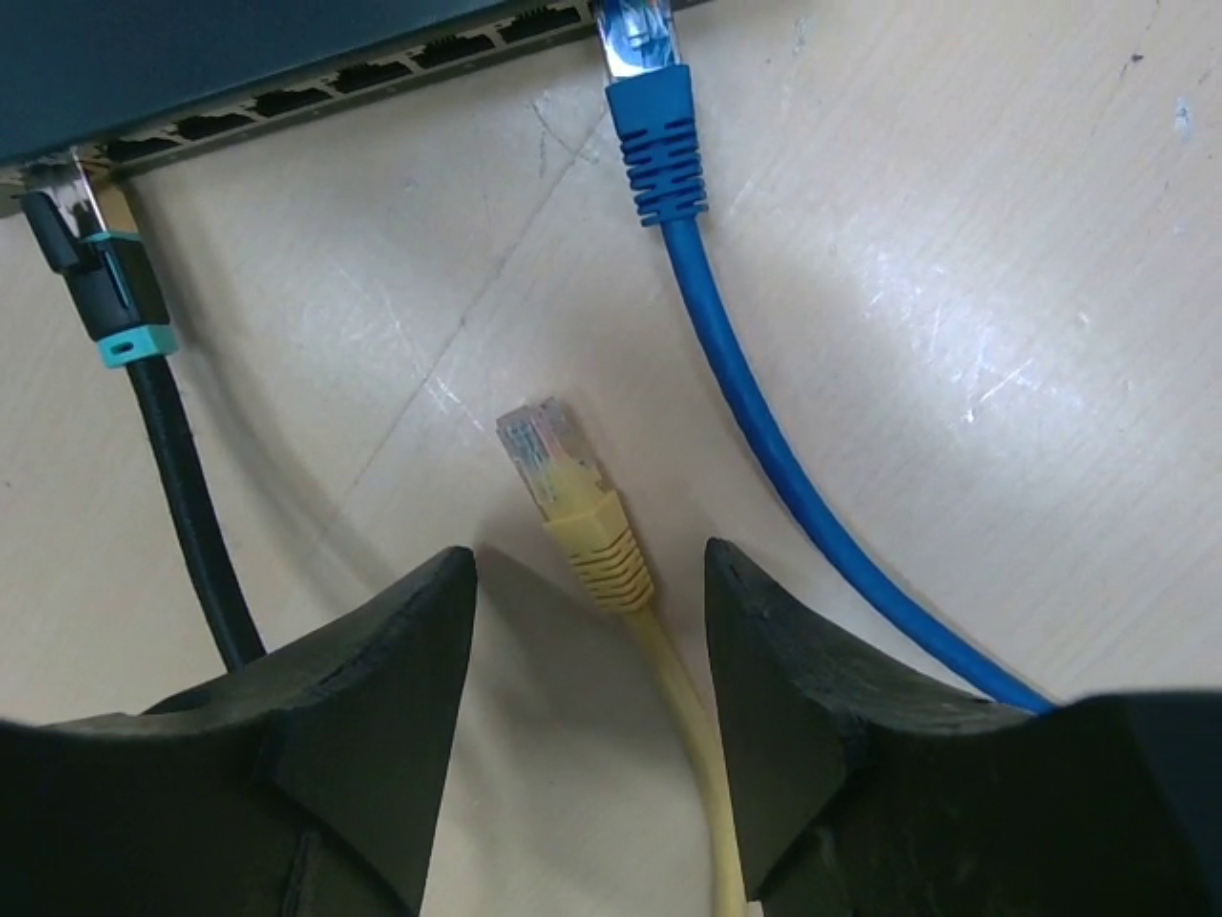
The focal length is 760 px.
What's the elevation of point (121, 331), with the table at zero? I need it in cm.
Its height is 1.8 cm.
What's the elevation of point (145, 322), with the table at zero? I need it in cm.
Its height is 1.7 cm.
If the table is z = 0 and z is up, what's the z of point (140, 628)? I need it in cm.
It's 0.0 cm up.
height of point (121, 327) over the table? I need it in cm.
Its height is 1.8 cm.
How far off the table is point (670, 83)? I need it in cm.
It's 1.7 cm up.
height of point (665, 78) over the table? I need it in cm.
It's 1.7 cm up.
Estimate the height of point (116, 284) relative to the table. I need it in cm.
It's 1.7 cm up.
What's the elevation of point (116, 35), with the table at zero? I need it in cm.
Its height is 2.4 cm.
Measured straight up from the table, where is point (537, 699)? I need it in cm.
It's 0.0 cm up.
